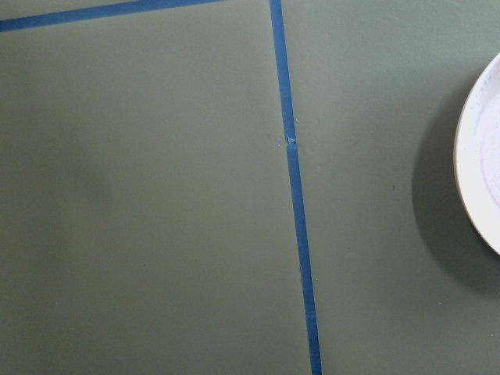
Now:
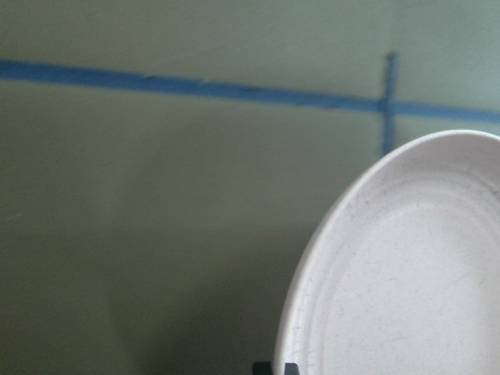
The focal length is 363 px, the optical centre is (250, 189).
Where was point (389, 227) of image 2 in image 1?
out of view
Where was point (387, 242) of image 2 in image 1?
out of view
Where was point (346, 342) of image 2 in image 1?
out of view
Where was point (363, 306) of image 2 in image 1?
out of view
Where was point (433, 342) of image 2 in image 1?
out of view
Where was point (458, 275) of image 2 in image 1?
out of view
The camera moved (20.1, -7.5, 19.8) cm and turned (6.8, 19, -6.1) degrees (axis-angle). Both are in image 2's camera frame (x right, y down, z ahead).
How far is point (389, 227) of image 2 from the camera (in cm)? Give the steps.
Match in image 1: out of view, so can't triangulate
Estimated depth ≈ 19.8 cm
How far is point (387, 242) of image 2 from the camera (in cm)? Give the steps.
Match in image 1: out of view, so can't triangulate
Estimated depth ≈ 19.8 cm
